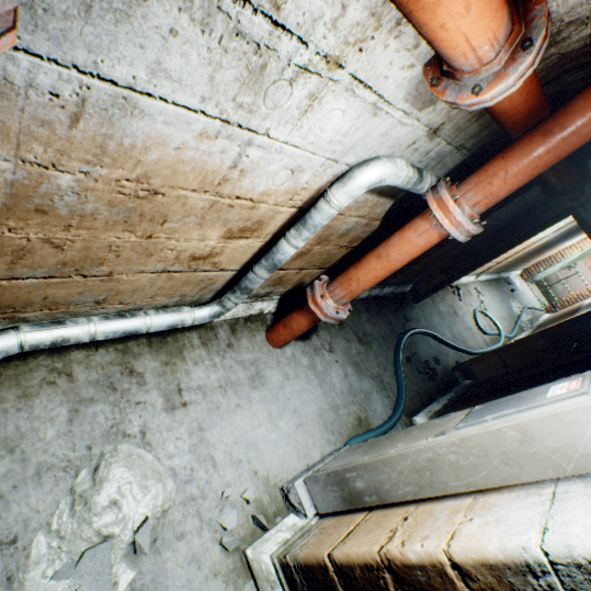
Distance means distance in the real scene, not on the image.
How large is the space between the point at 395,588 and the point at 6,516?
69.8 inches

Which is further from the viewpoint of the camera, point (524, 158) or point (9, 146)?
point (524, 158)

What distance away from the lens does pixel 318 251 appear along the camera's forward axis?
2.74m

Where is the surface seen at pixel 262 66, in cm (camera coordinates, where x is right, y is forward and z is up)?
(-11, 115, 72)

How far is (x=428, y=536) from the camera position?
58.7 inches

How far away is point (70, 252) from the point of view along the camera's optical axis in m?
1.46

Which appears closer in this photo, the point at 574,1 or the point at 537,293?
the point at 574,1

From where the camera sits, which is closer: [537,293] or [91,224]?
[91,224]

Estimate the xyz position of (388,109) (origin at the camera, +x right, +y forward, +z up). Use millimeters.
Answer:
(402, 1626, 812)

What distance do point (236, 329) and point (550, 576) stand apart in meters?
2.33

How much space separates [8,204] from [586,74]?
8.92 ft

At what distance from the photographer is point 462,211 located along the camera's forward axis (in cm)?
203

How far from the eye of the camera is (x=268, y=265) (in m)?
2.17

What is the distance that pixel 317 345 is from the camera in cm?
354

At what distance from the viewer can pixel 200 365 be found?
252 cm

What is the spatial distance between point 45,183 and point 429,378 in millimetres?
4579

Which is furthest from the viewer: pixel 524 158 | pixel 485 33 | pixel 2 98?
pixel 524 158

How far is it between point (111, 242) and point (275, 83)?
94 cm

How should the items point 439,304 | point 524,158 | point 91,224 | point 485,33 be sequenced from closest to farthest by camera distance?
point 485,33, point 91,224, point 524,158, point 439,304

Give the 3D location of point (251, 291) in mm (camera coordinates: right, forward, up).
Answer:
(-301, 2349, 24)

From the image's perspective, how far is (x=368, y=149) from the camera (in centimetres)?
183

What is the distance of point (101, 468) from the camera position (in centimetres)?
176

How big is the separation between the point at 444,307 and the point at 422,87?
5.36 metres
